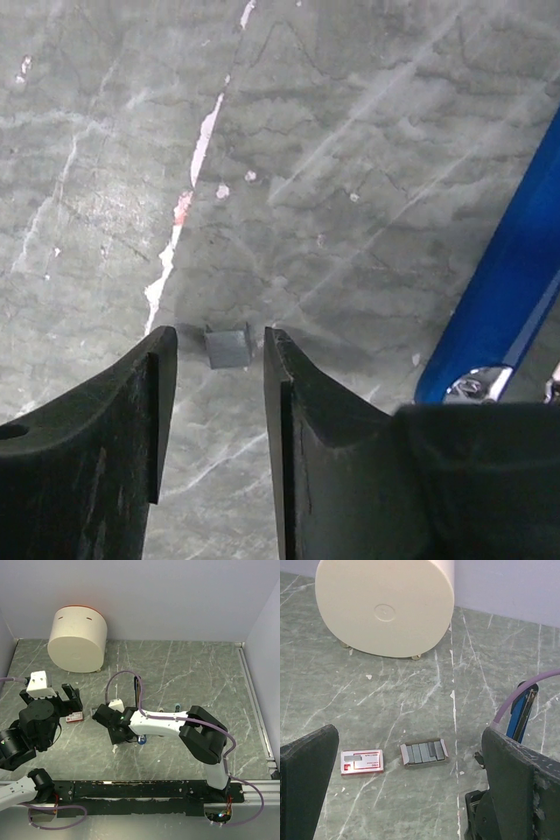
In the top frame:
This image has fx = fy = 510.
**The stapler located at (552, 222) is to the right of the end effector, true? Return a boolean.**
True

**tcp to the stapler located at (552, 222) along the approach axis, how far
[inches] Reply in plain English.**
The remaining forward travel before the fingers are even with the stapler located at (552, 222) is 0.5 in.

